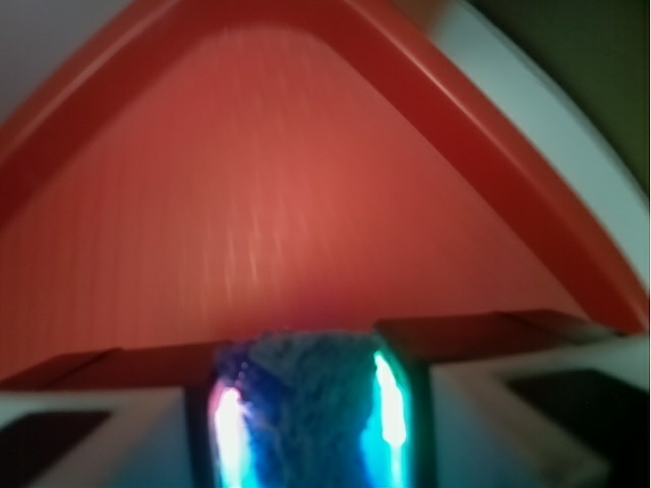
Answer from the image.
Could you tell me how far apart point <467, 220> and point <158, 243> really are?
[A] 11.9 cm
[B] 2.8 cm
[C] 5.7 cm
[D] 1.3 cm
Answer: [A] 11.9 cm
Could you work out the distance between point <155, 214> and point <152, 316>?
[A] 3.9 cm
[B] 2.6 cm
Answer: [A] 3.9 cm
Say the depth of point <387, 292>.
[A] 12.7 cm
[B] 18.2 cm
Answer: [A] 12.7 cm
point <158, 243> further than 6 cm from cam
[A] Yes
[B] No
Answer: [A] Yes
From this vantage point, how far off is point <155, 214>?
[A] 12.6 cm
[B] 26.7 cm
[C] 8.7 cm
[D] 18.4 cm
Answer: [A] 12.6 cm
